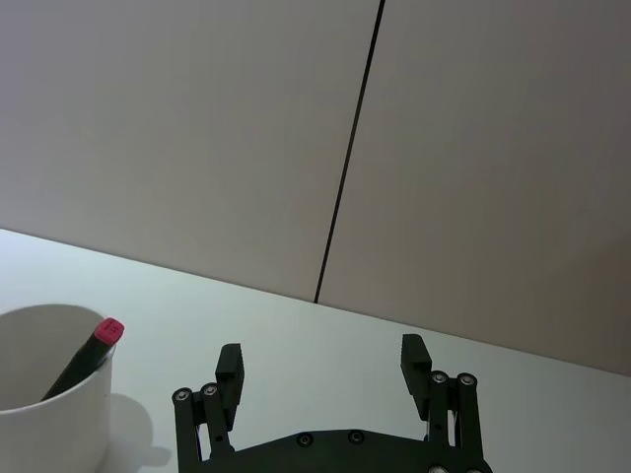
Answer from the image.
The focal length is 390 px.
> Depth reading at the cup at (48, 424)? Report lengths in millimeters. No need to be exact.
212
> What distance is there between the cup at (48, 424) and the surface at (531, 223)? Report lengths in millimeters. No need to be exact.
411
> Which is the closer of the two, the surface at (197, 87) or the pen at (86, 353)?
pen at (86, 353)
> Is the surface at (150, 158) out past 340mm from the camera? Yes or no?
yes
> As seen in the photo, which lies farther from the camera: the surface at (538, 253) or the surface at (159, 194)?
surface at (159, 194)
